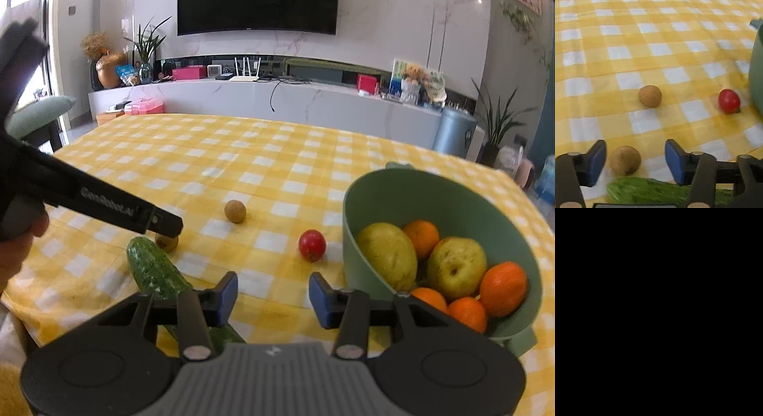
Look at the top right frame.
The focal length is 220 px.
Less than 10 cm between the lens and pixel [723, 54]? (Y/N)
N
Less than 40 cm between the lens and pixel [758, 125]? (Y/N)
Y
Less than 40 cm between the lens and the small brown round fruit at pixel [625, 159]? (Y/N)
Y
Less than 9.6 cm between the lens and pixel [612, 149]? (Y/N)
N
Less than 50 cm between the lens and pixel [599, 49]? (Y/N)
Y
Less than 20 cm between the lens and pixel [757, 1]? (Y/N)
N
